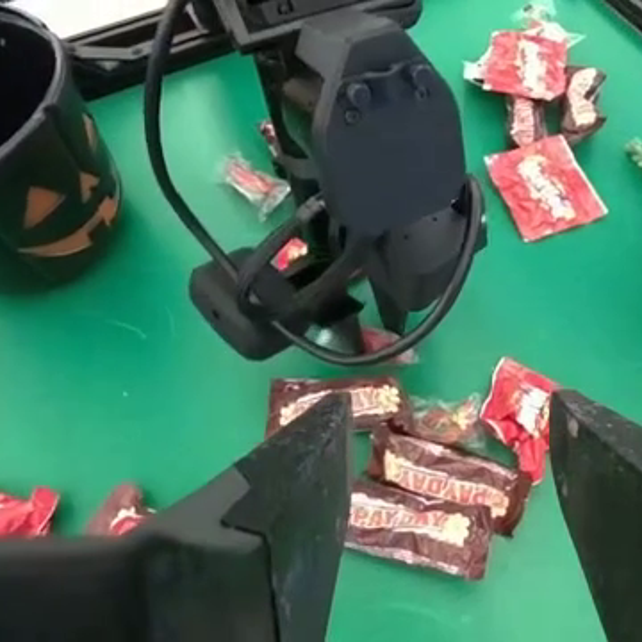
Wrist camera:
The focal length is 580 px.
If the arm adds an item to the left end of the row formed by the dark brown candy bar at <380, 402> and the red packet at <539, 179>, which one does it go next to, the red packet at <539, 179> or the dark brown candy bar at <380, 402>?
the dark brown candy bar
If you number the objects in this photo along a horizontal line so that the red packet at <539, 179> gets a larger number than the dark brown-red candy bar at <419, 532>, do you start counting from the left or right?
left
Would the dark brown-red candy bar at <419, 532> mostly fit inside a crop of the image's right half?
yes
Looking from the bottom of the picture upward, is the dark brown candy bar at <380, 402> seen later than the red packet at <539, 179>?
no
